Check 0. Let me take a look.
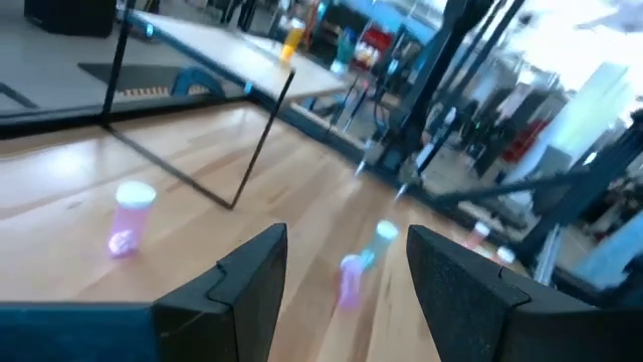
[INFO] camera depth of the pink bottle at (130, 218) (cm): 25
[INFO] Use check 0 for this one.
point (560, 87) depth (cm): 356
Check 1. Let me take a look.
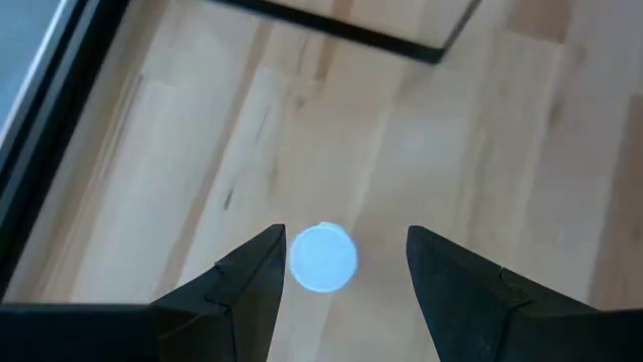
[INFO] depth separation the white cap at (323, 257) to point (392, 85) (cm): 8
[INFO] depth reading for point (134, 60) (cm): 21
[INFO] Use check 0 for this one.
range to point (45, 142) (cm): 34
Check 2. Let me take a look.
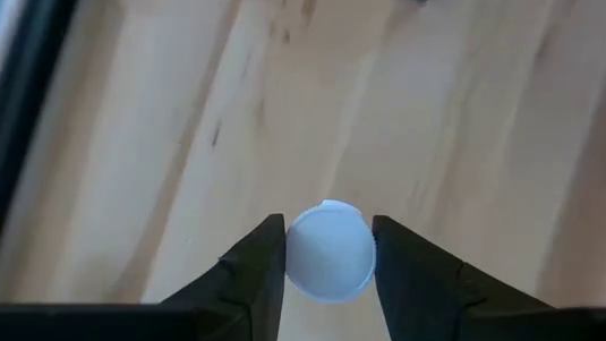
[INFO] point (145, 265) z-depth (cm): 22
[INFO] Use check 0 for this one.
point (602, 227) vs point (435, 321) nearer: point (435, 321)
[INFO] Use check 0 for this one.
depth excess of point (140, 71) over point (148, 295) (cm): 268
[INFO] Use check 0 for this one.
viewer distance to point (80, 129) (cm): 38
